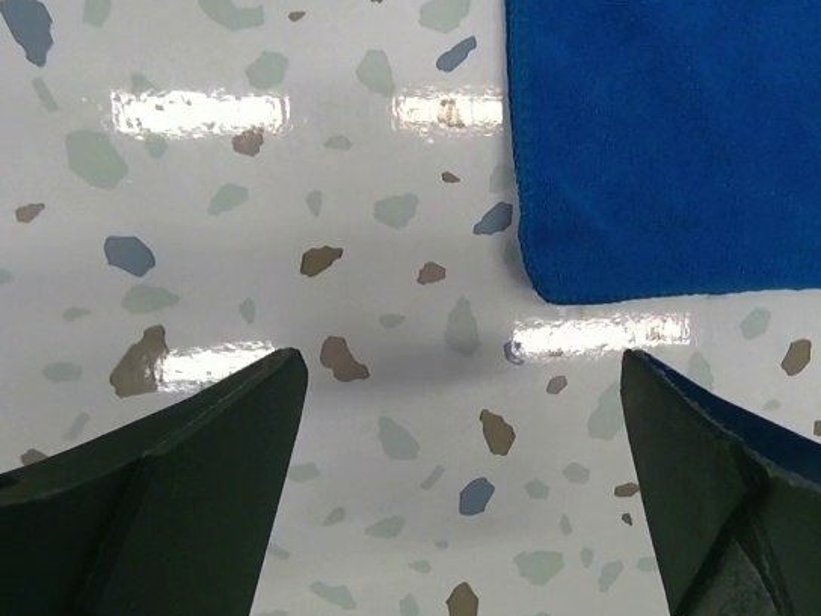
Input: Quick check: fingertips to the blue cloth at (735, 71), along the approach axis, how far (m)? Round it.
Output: ~0.11 m.
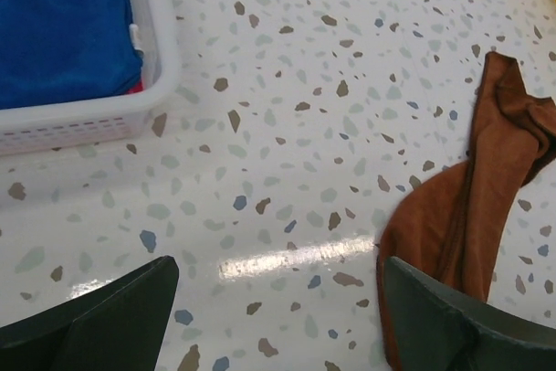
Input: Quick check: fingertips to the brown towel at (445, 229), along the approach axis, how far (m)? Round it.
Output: ~0.15 m.
